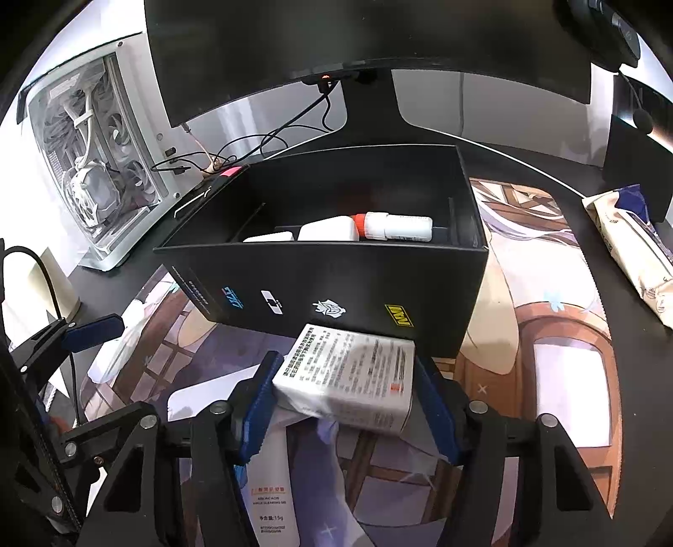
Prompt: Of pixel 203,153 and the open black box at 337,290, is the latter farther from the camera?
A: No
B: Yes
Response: A

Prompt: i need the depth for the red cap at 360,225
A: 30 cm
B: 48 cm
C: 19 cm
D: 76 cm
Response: C

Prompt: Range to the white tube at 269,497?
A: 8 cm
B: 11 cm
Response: A

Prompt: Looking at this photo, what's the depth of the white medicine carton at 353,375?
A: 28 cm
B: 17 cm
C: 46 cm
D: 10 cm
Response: D

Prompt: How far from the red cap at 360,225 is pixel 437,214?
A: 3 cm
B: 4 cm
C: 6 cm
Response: C

